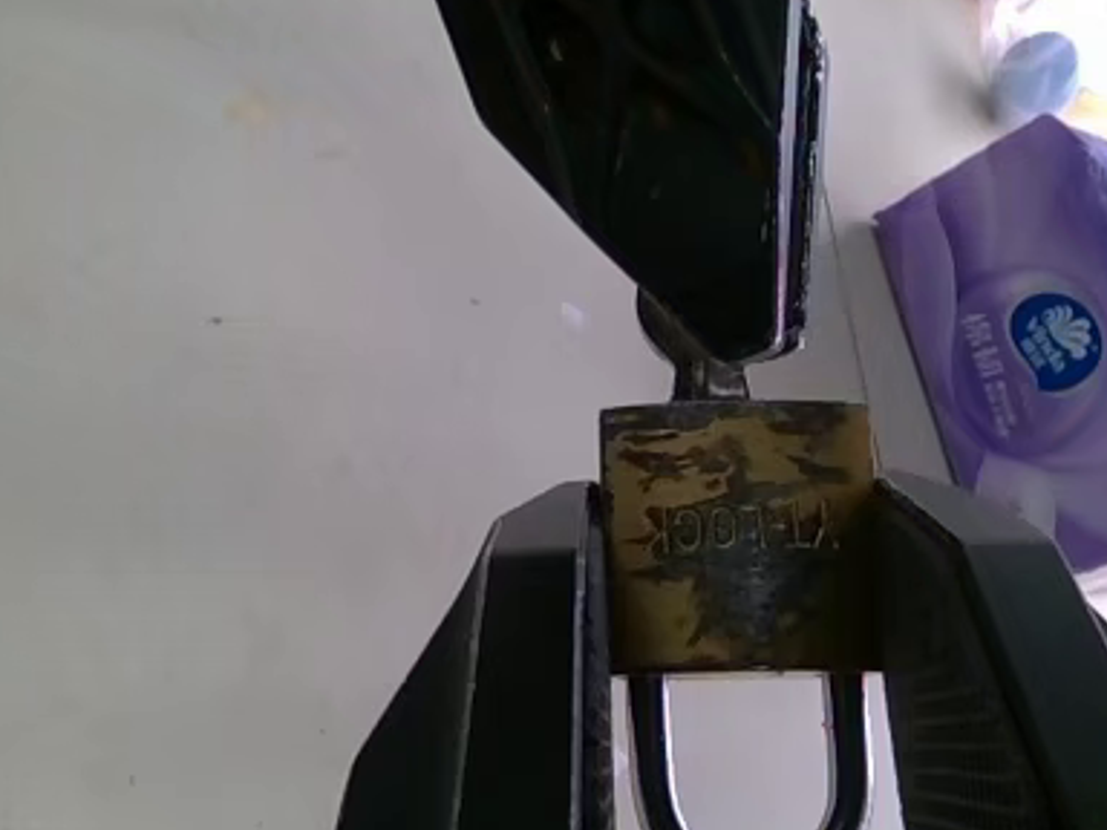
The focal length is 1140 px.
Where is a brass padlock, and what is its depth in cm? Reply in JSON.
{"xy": [736, 497], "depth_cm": 9.5}
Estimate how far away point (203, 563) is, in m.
0.180
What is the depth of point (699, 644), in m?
0.092
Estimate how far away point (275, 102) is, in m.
0.222
